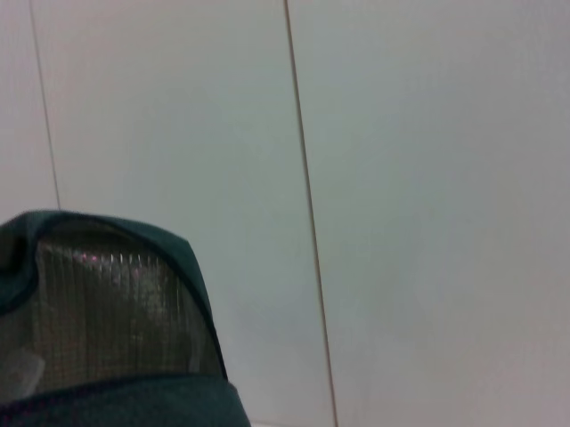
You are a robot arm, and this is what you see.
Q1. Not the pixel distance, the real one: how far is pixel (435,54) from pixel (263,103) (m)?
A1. 0.159

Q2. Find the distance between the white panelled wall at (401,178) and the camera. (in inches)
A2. 16.7

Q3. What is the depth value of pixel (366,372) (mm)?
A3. 463

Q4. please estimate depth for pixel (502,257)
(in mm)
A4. 391

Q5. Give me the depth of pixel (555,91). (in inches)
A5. 14.2

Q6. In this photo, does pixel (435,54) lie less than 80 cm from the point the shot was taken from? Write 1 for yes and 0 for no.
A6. 1

